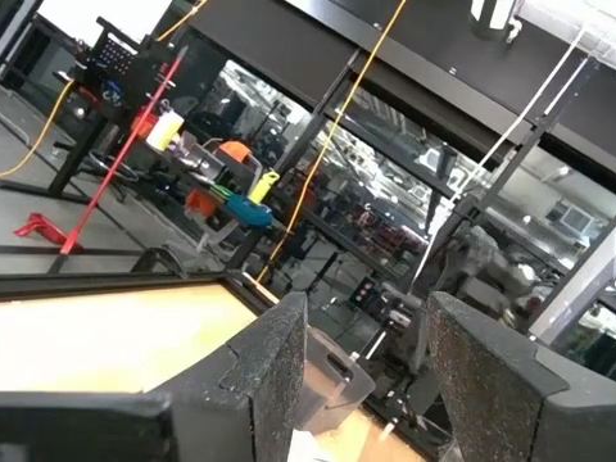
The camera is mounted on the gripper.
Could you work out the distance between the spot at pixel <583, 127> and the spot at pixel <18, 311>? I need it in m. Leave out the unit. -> 3.2
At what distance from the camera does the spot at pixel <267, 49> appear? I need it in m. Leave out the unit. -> 3.2
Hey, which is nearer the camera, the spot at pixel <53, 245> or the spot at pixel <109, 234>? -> spot at pixel <53, 245>
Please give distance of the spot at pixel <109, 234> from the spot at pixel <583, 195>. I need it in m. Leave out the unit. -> 3.5
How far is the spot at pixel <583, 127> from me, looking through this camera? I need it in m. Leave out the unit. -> 2.7
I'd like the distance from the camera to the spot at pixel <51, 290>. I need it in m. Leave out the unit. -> 0.5
